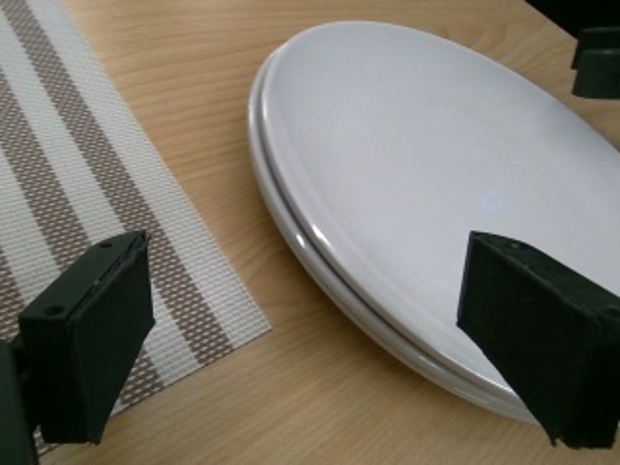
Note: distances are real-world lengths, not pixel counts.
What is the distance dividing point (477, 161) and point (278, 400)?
0.15 m

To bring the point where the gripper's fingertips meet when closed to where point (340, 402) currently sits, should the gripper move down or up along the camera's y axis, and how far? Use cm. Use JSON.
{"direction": "down", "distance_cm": 4.4}

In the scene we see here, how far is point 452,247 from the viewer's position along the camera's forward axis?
6.80 inches

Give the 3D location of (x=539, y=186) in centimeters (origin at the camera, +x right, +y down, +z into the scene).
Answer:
(11.2, -2.2, 21.7)

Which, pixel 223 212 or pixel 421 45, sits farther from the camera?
pixel 421 45

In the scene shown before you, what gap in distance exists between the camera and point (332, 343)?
14.0cm

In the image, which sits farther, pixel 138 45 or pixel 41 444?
pixel 138 45

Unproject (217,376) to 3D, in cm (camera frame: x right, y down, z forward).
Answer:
(-2.7, 4.1, 11.9)

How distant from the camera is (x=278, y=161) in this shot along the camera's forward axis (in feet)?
0.44

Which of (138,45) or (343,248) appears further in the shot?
(138,45)

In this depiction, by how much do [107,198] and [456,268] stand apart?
13.0 centimetres

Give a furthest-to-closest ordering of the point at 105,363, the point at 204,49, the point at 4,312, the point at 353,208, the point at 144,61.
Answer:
the point at 204,49, the point at 144,61, the point at 353,208, the point at 4,312, the point at 105,363

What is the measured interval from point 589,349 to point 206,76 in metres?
0.18

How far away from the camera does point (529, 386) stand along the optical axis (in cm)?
7.8

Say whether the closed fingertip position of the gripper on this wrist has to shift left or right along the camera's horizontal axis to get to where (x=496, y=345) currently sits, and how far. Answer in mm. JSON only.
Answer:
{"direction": "right", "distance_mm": 38}

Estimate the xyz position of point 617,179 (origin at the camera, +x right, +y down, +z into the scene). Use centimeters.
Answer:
(15.5, -2.7, 22.8)

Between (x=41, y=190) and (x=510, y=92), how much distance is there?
237 millimetres

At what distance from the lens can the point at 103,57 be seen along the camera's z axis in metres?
0.17

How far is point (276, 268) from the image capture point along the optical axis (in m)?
0.15

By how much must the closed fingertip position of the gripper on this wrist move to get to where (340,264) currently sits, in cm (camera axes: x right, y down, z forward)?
(1.0, 0.1, 0.6)

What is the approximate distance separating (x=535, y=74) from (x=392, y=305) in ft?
1.07

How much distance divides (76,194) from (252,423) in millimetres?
91

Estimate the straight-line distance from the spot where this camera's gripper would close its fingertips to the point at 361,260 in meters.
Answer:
0.02

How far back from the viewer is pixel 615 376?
0.07 metres

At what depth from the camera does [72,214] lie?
128mm

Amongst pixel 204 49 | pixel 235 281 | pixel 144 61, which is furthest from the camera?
pixel 204 49

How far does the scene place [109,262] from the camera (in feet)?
0.25
